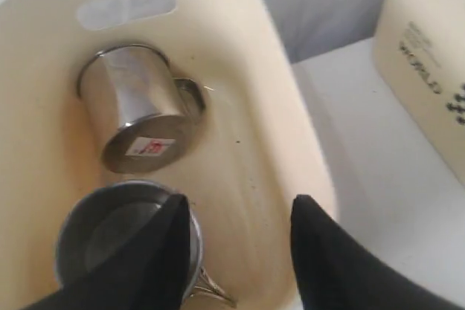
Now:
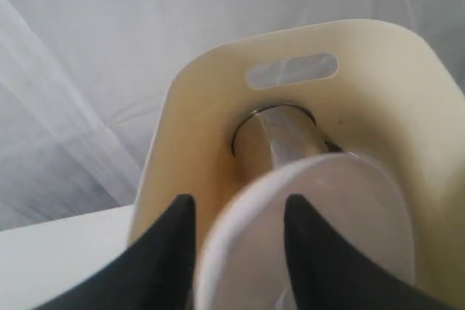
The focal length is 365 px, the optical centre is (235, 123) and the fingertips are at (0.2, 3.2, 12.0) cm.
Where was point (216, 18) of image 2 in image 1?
out of view
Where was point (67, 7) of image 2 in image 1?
out of view
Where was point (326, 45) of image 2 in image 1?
out of view
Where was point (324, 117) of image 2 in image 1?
[176, 53]
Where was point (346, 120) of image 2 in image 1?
[197, 56]
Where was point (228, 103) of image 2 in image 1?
[65, 47]
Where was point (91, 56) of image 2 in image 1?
out of view
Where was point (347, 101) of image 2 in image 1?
[194, 36]
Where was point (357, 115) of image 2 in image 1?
[206, 51]
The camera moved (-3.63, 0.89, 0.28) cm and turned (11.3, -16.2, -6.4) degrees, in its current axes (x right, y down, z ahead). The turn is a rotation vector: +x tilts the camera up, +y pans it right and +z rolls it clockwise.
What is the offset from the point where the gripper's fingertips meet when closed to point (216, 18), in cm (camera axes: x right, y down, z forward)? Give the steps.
Match in image 1: out of view, so can't triangulate
Depth: about 31.2 cm
Right of the camera = (x - centre x) * depth / focal length = (216 - 235) * 31.2 / 365 = -1.6 cm
Down from the camera = (y - centre y) * depth / focal length = (18 - 123) * 31.2 / 365 = -9.0 cm
From the fingertips = (right, down, depth) - fingertips = (-1.6, -9.0, 31.2) - (0.2, 3.2, 12.0) = (-1.8, -12.2, 19.2) cm
Would closing now pinch that exact spot? no
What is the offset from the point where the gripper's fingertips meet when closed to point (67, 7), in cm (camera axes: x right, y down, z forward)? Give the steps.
Match in image 1: out of view, so can't triangulate
Depth: about 29.8 cm
Right of the camera: about -13.5 cm
Down from the camera: about -9.4 cm
From the fingertips = (right, down, depth) - fingertips = (-13.5, -9.4, 29.8) - (0.2, 3.2, 12.0) = (-13.7, -12.6, 17.8) cm
Would closing now pinch that exact spot? no
